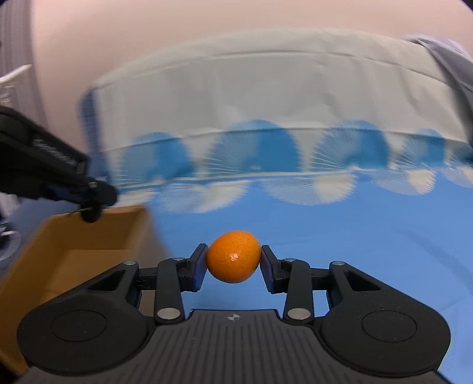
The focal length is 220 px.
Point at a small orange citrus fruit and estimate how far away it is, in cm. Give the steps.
Pixel: (233, 256)
Opposite edges: (217, 279), (250, 233)
Apparent span = √((250 − 217)² + (279 − 233)²) = 57 px
True span ≈ 3.5 cm
Depth = focal length × true span / apparent span = 220 × 3.5 / 57 = 13.5 cm
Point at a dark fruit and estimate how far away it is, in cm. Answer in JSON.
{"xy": [90, 215], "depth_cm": 16.6}
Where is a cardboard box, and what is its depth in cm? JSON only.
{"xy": [97, 233], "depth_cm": 40.0}
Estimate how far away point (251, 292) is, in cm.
33.4
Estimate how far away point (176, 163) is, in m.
0.634
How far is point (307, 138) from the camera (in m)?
0.577
